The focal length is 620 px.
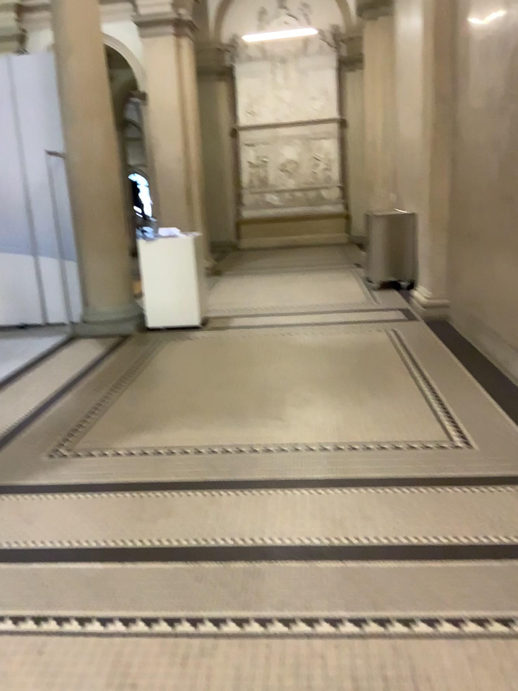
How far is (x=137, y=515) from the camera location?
2.91 meters

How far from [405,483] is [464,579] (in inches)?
32.1

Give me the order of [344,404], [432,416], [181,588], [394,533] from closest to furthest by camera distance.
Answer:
[181,588], [394,533], [432,416], [344,404]

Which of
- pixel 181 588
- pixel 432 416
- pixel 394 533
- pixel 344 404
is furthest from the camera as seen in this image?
pixel 344 404

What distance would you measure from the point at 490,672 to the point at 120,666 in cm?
113

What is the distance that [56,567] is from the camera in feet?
8.16

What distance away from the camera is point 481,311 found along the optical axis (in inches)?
197

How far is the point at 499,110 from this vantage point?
14.8ft

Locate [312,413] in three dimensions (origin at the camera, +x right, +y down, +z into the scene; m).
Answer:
(0.35, 0.44, 4.05)

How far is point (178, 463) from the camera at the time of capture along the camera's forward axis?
3.45 meters

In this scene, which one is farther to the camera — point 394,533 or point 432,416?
point 432,416

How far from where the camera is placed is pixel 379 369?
189 inches

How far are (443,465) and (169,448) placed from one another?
1.54 metres

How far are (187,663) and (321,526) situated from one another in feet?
3.10

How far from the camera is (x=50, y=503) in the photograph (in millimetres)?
3043

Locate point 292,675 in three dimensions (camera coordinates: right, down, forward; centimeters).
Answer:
(10, 98, 186)

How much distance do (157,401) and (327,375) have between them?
4.22 feet

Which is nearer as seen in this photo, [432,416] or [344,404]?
[432,416]

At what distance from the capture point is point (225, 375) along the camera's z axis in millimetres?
4854

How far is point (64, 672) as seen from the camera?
1.98 meters

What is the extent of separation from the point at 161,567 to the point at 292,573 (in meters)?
0.53

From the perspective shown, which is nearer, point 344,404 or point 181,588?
point 181,588

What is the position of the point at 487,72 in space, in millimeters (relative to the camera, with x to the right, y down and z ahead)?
(1756, -2099, 4749)
